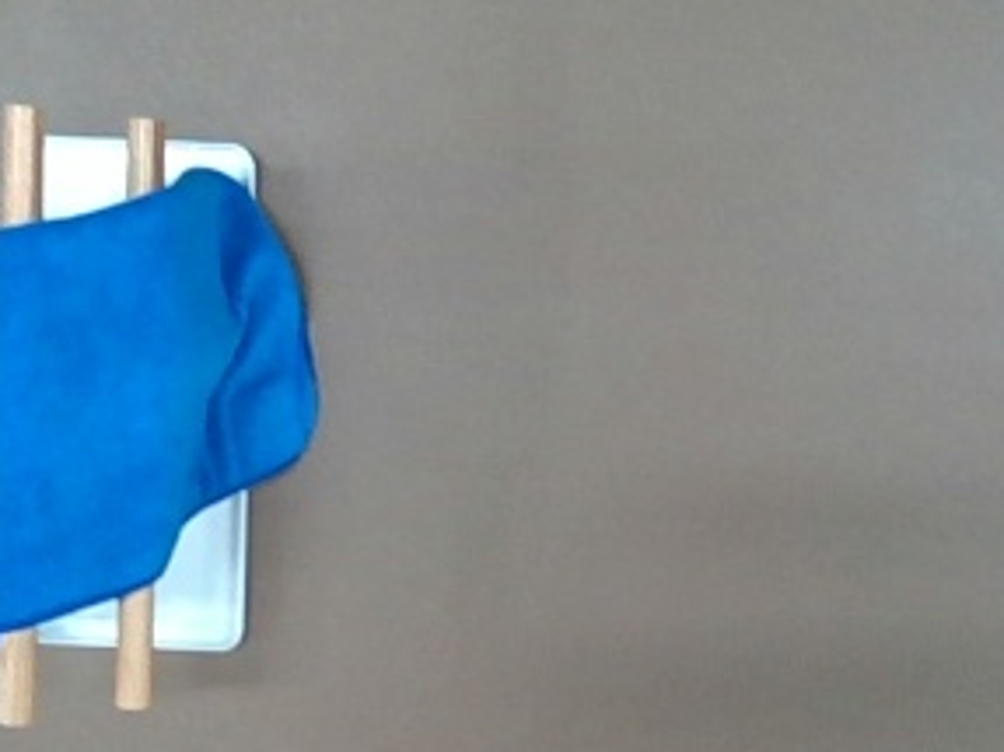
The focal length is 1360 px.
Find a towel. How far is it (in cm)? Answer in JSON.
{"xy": [152, 389], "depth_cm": 54.3}
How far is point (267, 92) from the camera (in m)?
0.632
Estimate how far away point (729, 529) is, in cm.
65.6
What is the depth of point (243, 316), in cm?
60.8
